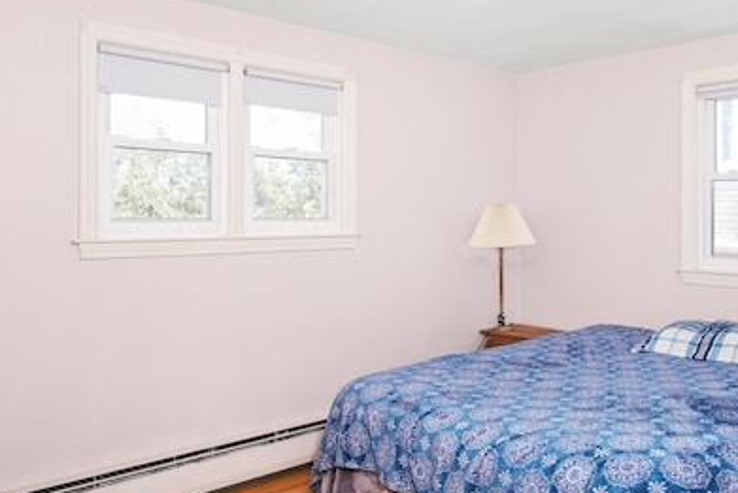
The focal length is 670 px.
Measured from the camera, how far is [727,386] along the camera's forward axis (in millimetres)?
2624

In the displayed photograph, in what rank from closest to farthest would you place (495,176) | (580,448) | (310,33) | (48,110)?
(580,448) → (48,110) → (310,33) → (495,176)

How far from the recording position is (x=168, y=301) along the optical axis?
3.31m

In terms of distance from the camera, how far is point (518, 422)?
91.2 inches

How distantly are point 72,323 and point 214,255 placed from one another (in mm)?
689

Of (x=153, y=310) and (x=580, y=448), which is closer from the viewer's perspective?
(x=580, y=448)

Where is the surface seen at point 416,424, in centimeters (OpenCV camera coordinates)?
(18, 65, 252)

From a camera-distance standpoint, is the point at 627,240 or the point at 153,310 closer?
the point at 153,310

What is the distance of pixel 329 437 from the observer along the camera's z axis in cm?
292

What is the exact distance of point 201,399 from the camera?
3414 mm

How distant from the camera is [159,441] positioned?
331 centimetres

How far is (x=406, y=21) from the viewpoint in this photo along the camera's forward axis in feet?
11.5

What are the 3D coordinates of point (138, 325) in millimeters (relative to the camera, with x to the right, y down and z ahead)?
(-1037, 353, 3219)

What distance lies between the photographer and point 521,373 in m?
2.97

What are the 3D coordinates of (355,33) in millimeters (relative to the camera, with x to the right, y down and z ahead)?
(-69, -1224, 3765)

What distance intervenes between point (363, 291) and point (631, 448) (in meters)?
2.20

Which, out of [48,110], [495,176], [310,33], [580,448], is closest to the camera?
[580,448]

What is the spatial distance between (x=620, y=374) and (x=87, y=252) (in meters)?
2.39

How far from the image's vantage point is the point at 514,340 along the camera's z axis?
4.20 m

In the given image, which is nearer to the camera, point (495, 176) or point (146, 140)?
point (146, 140)

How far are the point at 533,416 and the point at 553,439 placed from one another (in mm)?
220

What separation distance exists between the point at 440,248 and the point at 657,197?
1.41 meters

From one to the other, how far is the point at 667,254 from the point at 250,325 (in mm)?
2460
